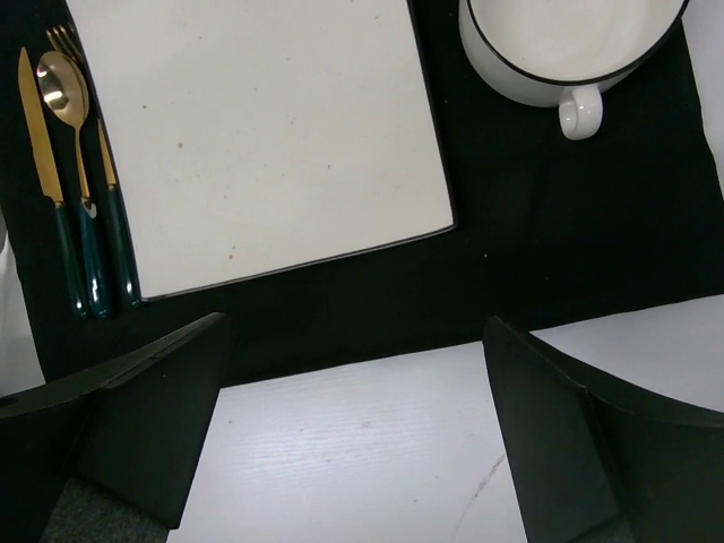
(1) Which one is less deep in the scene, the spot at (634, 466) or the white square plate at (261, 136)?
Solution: The spot at (634, 466)
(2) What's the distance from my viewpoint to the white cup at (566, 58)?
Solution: Roughly 250 mm
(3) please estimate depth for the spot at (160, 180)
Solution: Roughly 294 mm
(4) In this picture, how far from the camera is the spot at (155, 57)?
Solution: Roughly 287 mm
